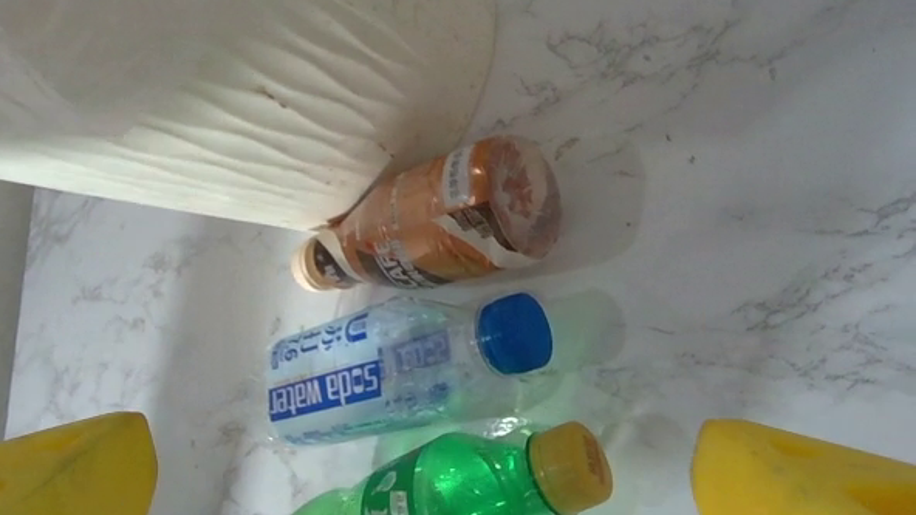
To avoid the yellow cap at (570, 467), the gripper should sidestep left.
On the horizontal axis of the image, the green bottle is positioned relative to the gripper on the right.
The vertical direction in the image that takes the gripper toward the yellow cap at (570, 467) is down.
